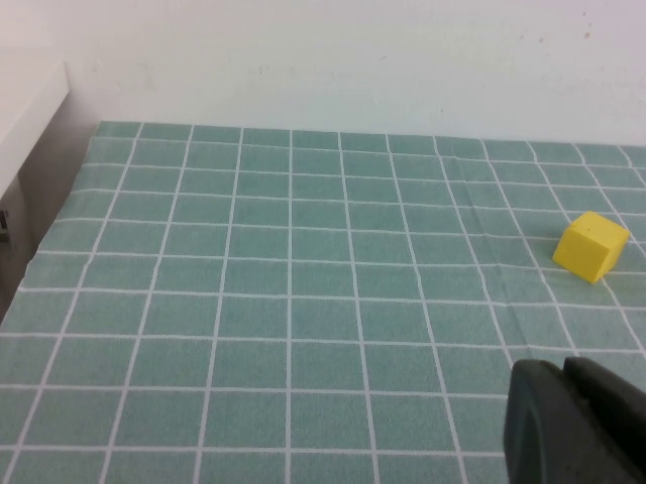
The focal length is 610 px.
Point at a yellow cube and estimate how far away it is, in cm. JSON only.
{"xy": [590, 244], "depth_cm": 46.2}
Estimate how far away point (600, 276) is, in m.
0.476
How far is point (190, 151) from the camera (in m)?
0.578
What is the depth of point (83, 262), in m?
0.445
